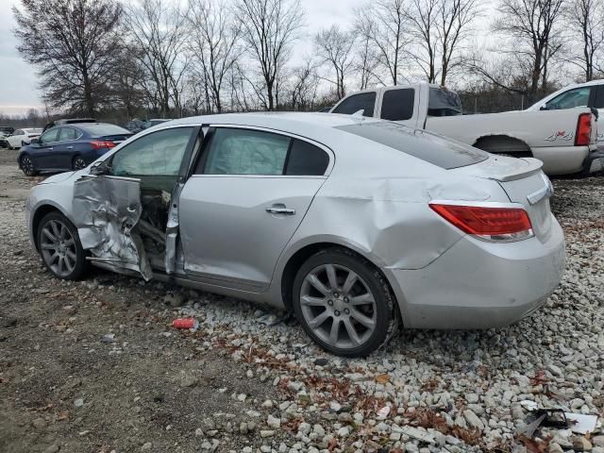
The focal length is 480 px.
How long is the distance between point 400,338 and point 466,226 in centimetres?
108

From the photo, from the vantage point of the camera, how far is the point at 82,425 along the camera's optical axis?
2.51 meters

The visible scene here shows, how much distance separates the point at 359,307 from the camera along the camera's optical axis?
2.97 meters

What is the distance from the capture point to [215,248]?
11.3ft

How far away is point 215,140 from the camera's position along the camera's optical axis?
3.63 metres

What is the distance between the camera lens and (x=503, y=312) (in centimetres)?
263

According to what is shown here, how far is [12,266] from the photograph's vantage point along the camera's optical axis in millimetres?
5102

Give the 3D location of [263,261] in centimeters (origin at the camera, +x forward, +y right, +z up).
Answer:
(324, -26, -24)

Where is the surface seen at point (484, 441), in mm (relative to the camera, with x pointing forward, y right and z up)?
(2328, 887, -1043)

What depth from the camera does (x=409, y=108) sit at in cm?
784

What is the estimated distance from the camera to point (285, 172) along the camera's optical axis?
3213mm

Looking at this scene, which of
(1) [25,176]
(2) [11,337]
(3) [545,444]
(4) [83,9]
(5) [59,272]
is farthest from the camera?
(4) [83,9]

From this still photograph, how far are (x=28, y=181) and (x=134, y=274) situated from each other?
456 inches

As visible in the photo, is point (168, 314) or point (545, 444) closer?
point (545, 444)

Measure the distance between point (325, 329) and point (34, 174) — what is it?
46.8 feet

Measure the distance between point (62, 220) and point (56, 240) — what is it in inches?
9.8

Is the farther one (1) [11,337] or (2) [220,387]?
(1) [11,337]

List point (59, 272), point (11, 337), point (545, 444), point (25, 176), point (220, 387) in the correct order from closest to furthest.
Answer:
point (545, 444) → point (220, 387) → point (11, 337) → point (59, 272) → point (25, 176)

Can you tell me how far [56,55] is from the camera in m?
32.9

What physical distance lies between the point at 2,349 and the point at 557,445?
3.44 metres

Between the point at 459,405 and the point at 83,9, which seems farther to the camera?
the point at 83,9

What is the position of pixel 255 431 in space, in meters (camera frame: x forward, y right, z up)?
(2.46, -0.24, -1.05)

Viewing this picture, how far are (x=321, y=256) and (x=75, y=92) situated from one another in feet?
117
